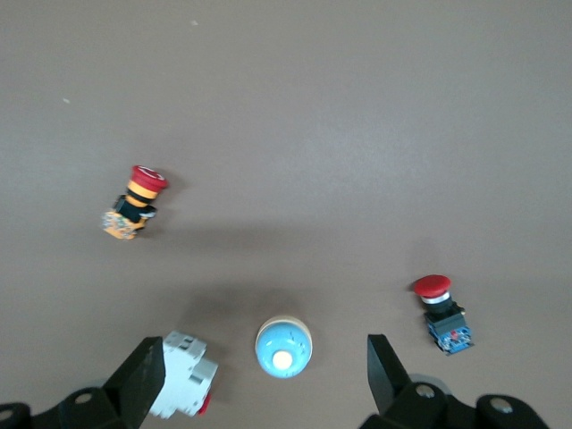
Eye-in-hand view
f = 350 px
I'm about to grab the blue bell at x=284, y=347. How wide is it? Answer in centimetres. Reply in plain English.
Something like 6.2 centimeters.
